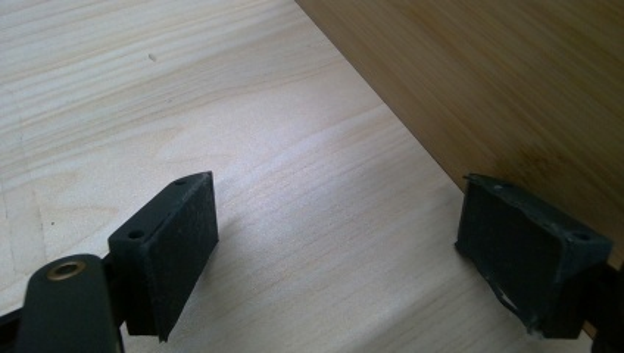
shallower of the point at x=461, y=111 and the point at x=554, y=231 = point at x=554, y=231
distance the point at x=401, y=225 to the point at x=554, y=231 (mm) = 67
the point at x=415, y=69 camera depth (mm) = 135
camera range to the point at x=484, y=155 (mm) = 122
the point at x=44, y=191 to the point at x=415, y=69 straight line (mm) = 166
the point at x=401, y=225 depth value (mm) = 132
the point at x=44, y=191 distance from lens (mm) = 135
